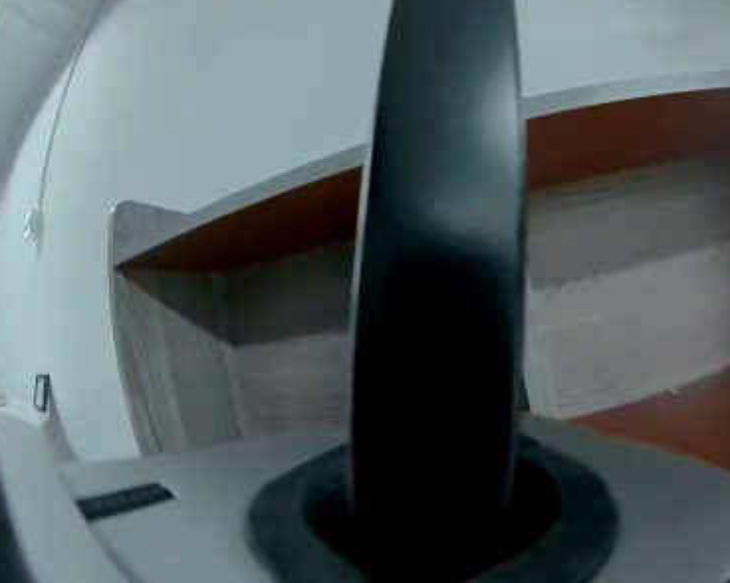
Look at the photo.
Operator: From the camera, how far is the surface at <312, 395>?
Robot: 31.1 centimeters.
Operator: Compute the depth difference, the surface at <169, 199> minus the surface at <701, 129>.
Robot: 30.9 centimeters.
Operator: need distance the surface at <205, 318> to the surface at <701, 129>
Robot: 47.0 centimeters.
Operator: Give the depth of the surface at <566, 10> relative to the camera.
Robot: 18.6 centimeters.
Operator: Depth estimate for the surface at <619, 260>, please.
Robot: 19.2 centimeters.
Operator: From where this photo was taken, how far away is the surface at <205, 318>?
Robot: 32.3 centimeters.
Operator: I want to know how far the surface at <584, 244> is from the camera.
Robot: 20.4 centimeters.
